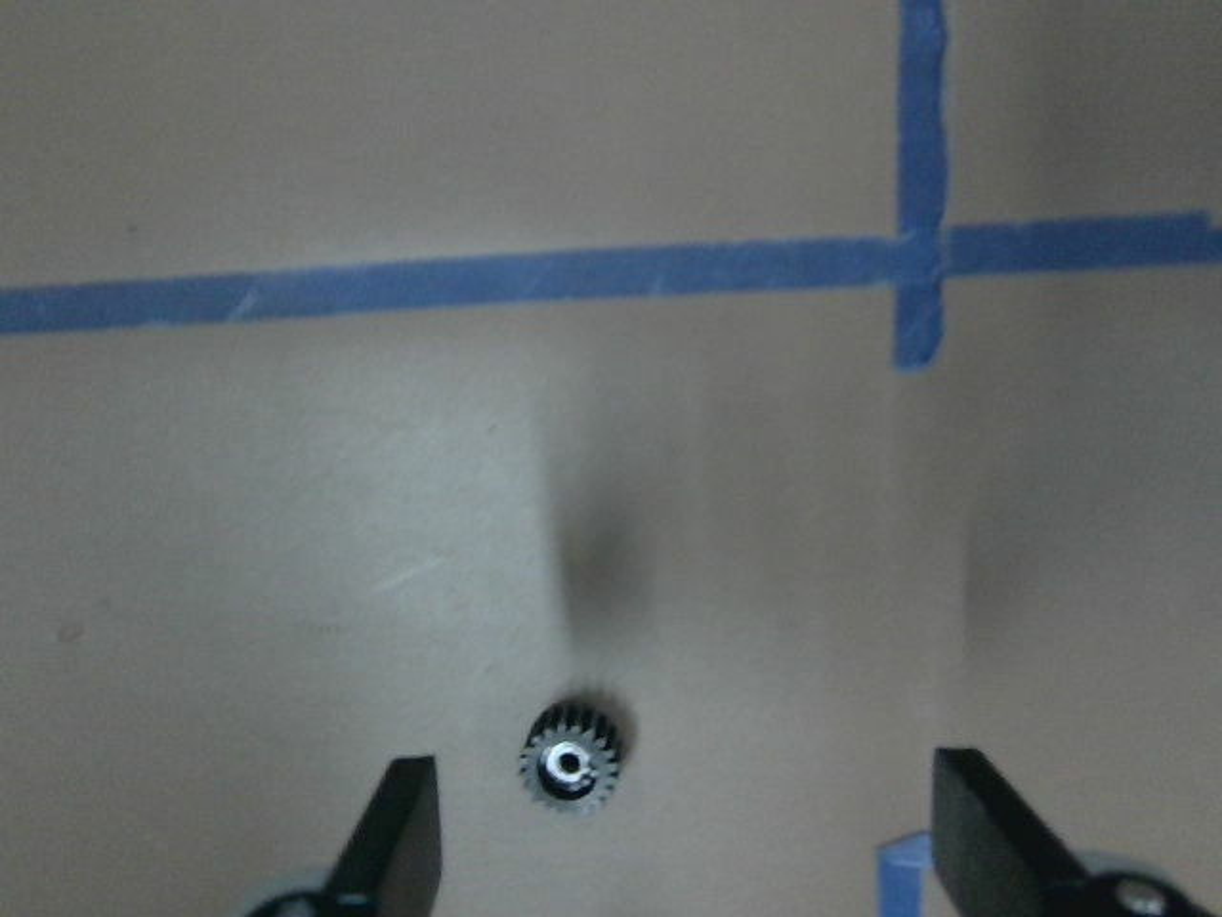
The small black bearing gear width? I need it in mm. A rough figure will do.
For the small black bearing gear, the width is 21 mm.
depth of the small black bearing gear
I need it in mm. A rough figure will do.
From the lens, the small black bearing gear is about 194 mm away.
